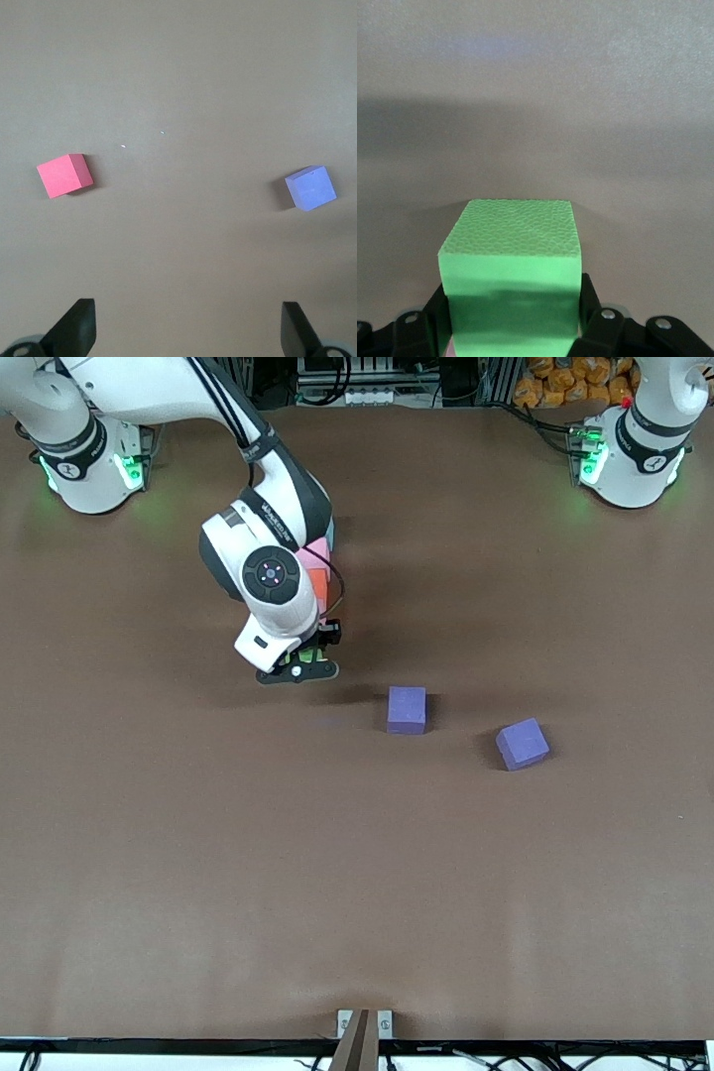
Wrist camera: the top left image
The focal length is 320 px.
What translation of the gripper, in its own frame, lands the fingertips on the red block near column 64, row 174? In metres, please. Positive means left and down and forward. [0.233, -0.069, 0.374]
